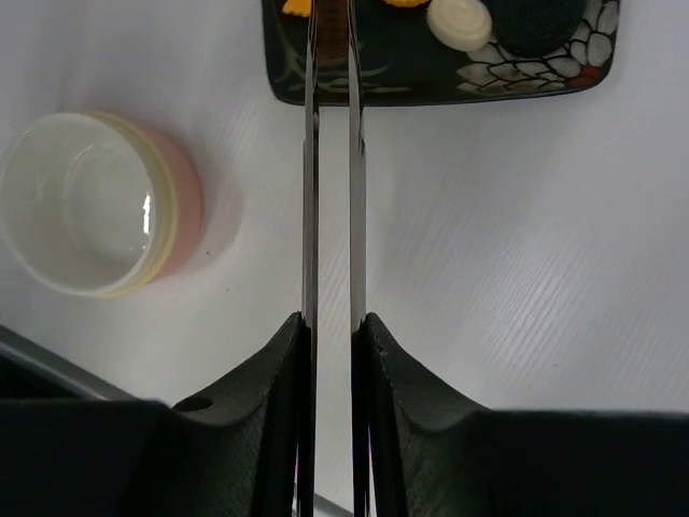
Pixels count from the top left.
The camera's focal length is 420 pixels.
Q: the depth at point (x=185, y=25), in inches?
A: 10.9
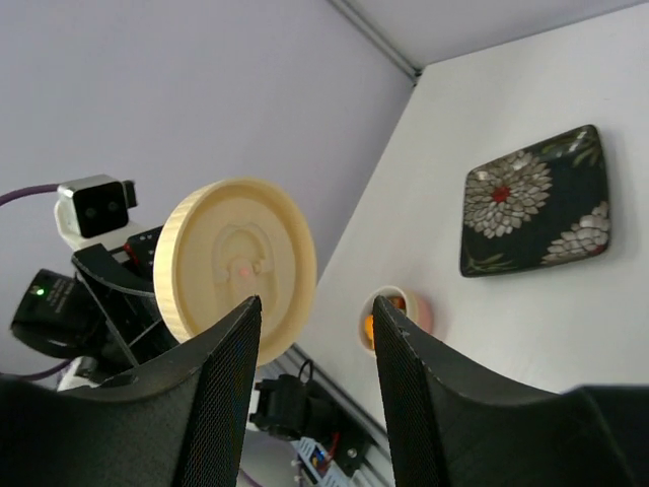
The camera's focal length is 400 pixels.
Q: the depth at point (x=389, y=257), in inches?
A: 29.1
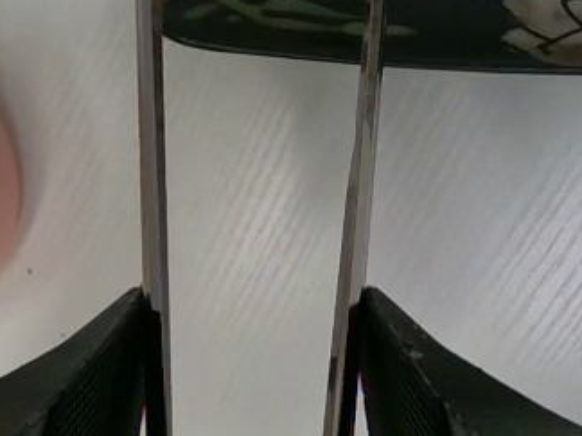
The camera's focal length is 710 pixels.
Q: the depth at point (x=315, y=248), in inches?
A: 10.1
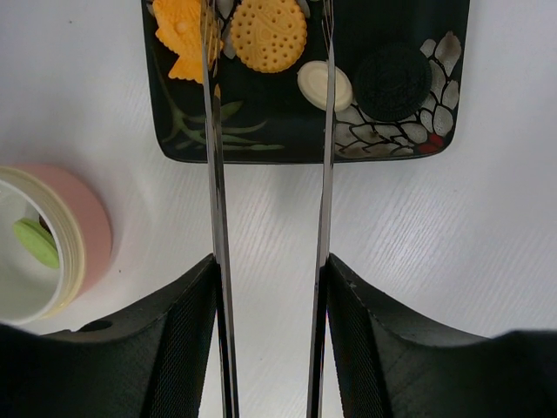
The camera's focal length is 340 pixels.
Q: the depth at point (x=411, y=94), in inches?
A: 7.9
